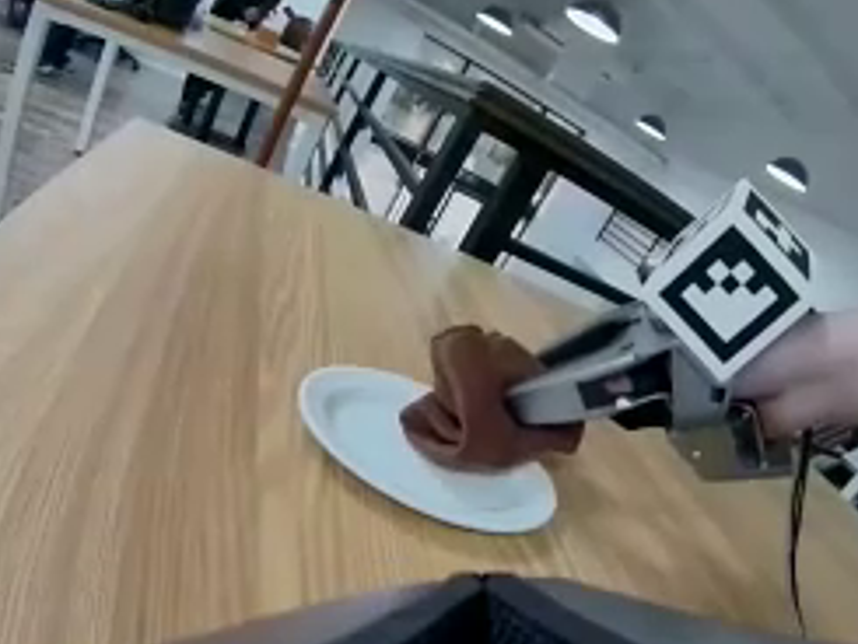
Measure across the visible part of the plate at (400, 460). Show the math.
Real size ≈ 16.6 cm
Edges: (305, 375), (530, 531)
Size in the image = √((530 - 305)² + (531 - 375)²) = 274 px
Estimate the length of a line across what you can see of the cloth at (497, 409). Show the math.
Real size ≈ 8.7 cm
Edges: (474, 471), (522, 347)
Size in the image = √((522 - 474)² + (471 - 347)²) = 133 px
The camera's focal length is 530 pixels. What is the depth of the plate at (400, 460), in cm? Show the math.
Distance from the camera = focal length · real size / size in the image = 530 · 16.6 / 274 = 32.1 cm
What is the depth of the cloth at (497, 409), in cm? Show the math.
Distance from the camera = focal length · real size / size in the image = 530 · 8.7 / 133 = 34.7 cm
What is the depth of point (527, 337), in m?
0.643
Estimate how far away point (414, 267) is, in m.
0.655
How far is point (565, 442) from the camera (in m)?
0.360
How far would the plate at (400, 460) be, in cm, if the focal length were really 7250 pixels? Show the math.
Distance from the camera = focal length · real size / size in the image = 7250 · 16.6 / 274 = 439.2 cm
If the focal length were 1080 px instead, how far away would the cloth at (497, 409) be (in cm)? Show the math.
Distance from the camera = focal length · real size / size in the image = 1080 · 8.7 / 133 = 70.6 cm
